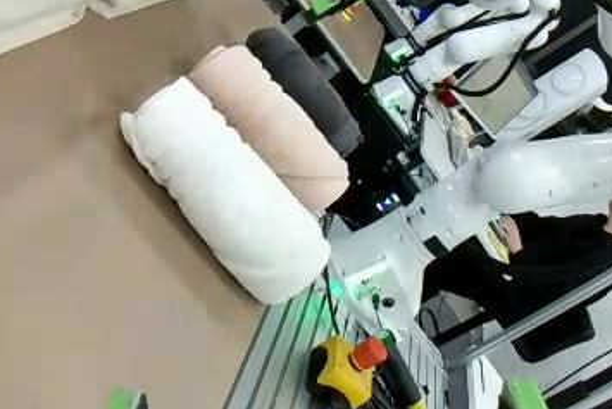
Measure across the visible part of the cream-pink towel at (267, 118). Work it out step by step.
Real size ≈ 21.0 cm
Opposite edges: (210, 55), (339, 197)
Size in the image = √((339 − 210)² + (197 − 55)²) = 192 px
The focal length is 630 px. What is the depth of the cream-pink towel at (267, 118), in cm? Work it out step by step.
Depth = focal length × real size ÷ size in the image = 630 × 21.0 ÷ 192 = 68.9 cm
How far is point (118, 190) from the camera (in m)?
0.475
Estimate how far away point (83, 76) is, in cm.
51.2
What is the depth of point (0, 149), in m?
0.388
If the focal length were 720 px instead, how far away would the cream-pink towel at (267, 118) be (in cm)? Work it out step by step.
Depth = focal length × real size ÷ size in the image = 720 × 21.0 ÷ 192 = 78.8 cm
